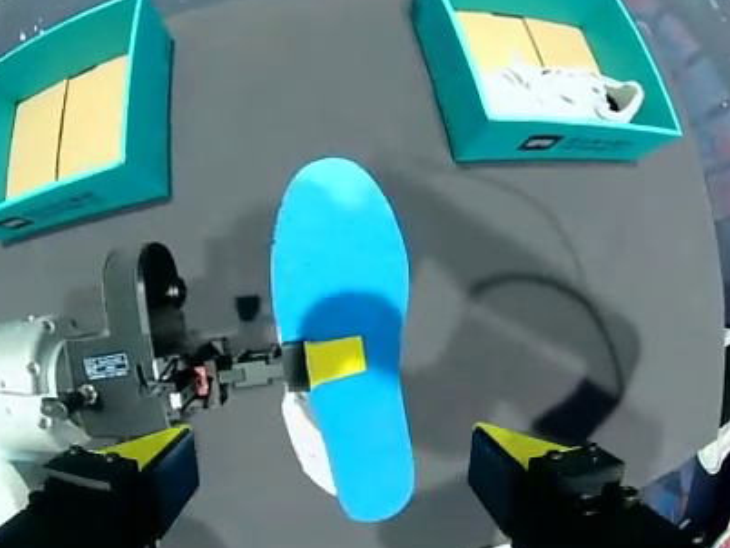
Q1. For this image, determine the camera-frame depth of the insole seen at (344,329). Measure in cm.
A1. Around 23.2 centimeters

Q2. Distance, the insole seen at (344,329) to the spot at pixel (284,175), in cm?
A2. Around 33.6 centimeters

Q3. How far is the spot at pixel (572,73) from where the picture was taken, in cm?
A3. Around 44.0 centimeters

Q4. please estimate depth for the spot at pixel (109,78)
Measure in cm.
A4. Around 49.0 centimeters

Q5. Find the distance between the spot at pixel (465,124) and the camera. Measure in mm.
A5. Around 454 millimeters

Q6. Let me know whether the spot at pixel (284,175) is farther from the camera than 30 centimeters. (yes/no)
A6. Yes

